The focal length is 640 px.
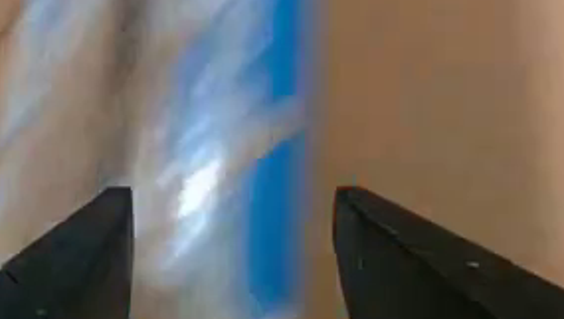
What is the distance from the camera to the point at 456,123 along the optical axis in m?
0.32

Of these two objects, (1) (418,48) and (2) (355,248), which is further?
(1) (418,48)

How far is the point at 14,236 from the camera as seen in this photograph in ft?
0.92

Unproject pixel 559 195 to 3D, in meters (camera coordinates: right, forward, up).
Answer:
(0.125, 0.319, -0.015)

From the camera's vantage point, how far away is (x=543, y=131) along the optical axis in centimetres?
32.6

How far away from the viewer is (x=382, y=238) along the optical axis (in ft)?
0.30

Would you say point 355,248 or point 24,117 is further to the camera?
point 24,117

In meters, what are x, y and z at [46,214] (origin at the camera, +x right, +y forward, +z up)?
(-0.108, 0.283, -0.026)

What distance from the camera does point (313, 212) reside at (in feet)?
0.99

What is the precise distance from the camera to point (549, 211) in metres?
0.32

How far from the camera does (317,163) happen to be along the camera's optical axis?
30.9 centimetres

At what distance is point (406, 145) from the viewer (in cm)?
31.6

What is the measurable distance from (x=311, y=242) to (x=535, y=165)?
112 mm

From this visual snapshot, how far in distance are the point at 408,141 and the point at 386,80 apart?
0.105 ft

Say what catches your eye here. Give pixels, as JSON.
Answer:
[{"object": "blue-and-white tape strip", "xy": [226, 24]}]

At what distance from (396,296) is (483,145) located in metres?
0.25

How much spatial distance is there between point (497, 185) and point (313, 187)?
85 mm
